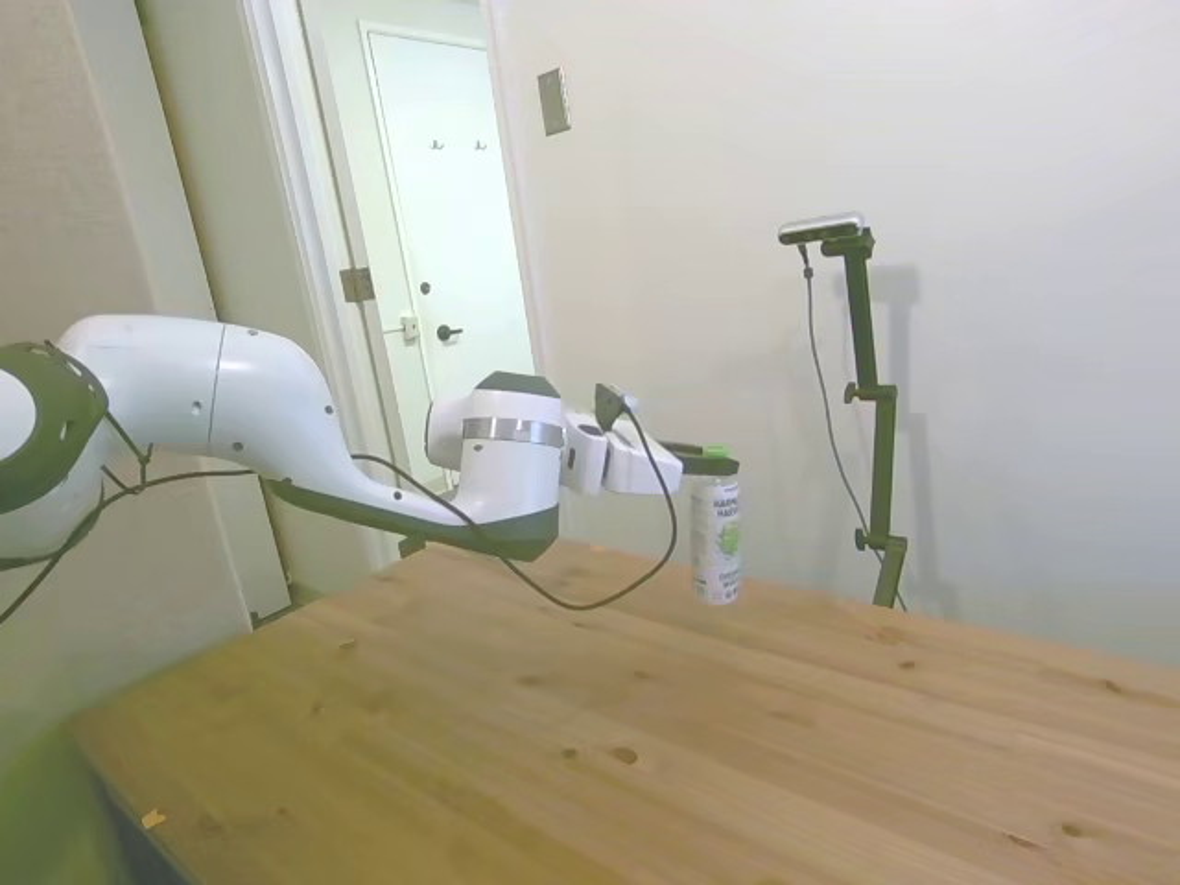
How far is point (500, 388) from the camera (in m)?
0.675
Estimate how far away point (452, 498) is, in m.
0.623
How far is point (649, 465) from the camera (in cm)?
73.7
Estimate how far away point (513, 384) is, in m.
0.676
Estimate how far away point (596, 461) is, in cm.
73.5
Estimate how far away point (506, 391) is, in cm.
67.3
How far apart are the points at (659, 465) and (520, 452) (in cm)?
15.3
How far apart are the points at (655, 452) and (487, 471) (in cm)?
19.9
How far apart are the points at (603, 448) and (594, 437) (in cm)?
1.6
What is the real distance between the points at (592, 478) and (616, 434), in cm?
11.6
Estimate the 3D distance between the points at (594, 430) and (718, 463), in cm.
16.4
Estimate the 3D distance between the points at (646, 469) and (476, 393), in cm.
18.6
